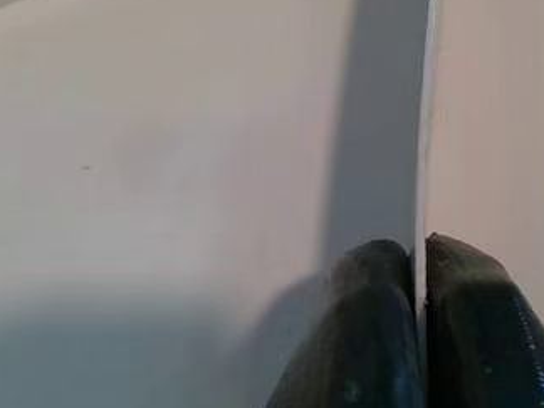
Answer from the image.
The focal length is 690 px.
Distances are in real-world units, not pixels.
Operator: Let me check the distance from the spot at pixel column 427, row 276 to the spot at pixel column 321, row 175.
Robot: 2.8 inches
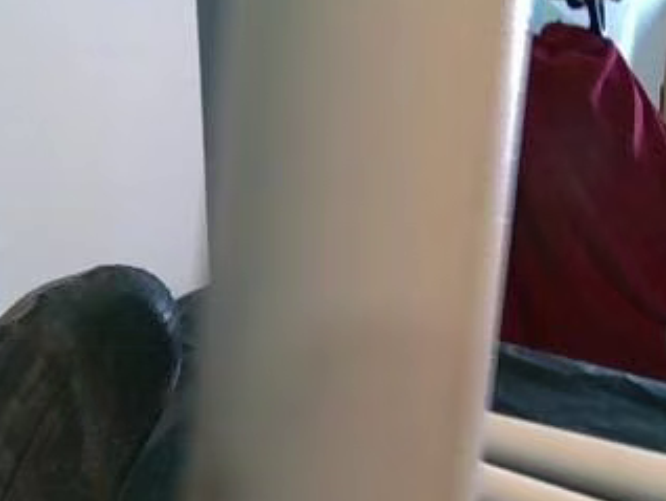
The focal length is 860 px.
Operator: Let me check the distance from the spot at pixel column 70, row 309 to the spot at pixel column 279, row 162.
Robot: 1.1 inches
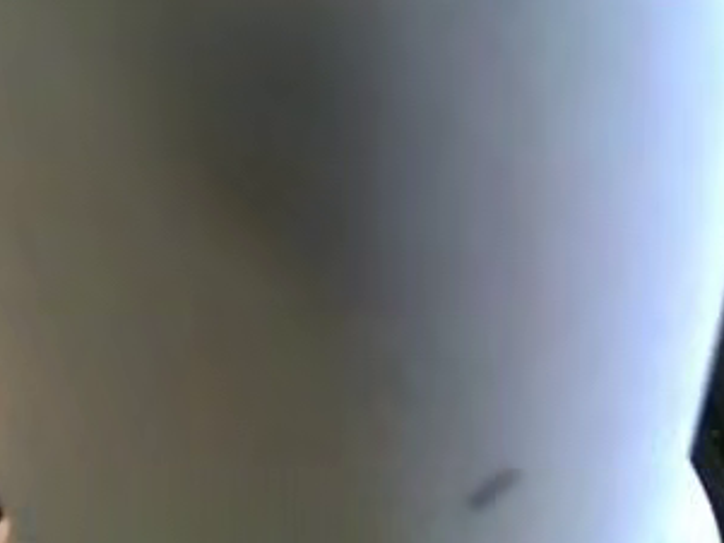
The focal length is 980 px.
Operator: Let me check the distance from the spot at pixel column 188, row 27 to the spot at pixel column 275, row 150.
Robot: 0.3 inches
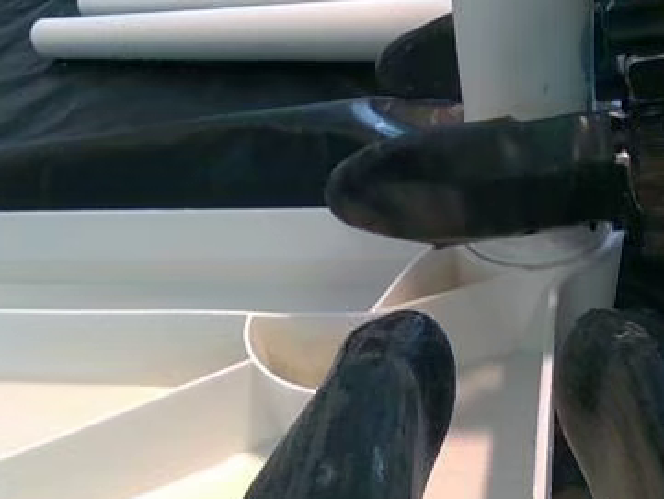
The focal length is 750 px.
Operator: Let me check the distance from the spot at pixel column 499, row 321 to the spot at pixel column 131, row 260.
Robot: 5.5 inches
